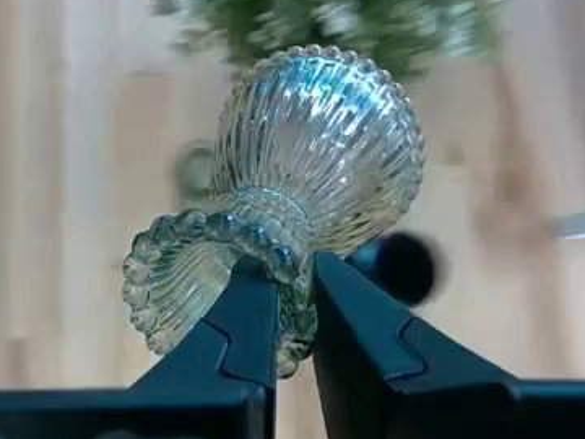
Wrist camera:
(1) Distance between point (34,109) and point (465,311) please
I need it in centimeters. Format: JSON
Solution: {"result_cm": 37.3}
(2) I wonder if point (293,38) is further away from the camera than point (179,244). Format: JSON
Solution: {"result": true}
(3) Guess how far point (541,12) is from the lens. I need it in centimeters. Format: JSON
Solution: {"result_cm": 43.1}
